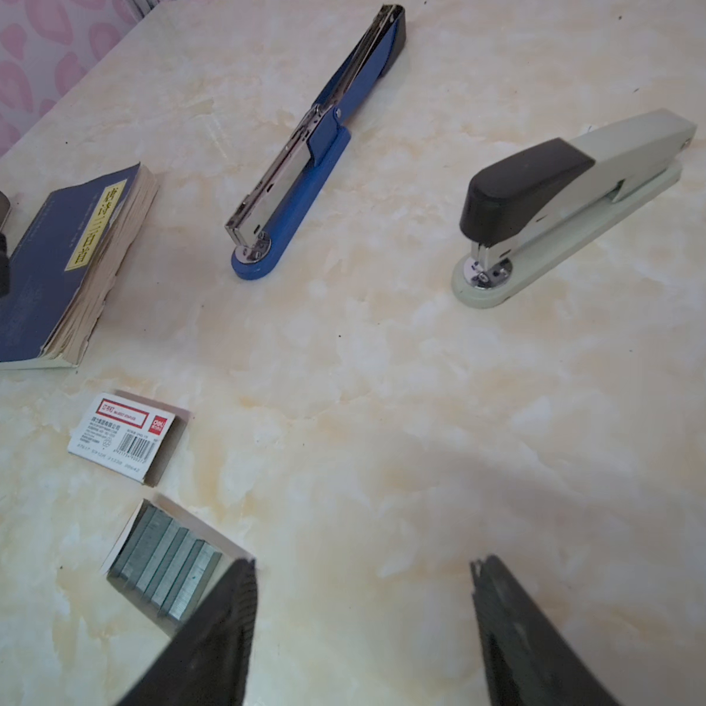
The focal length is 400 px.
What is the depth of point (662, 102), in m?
0.274
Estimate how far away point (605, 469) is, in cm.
18.3
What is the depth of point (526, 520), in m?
0.182
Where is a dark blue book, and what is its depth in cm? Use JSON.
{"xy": [30, 329], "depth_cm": 30.6}
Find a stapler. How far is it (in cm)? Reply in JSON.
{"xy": [563, 189], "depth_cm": 19.4}
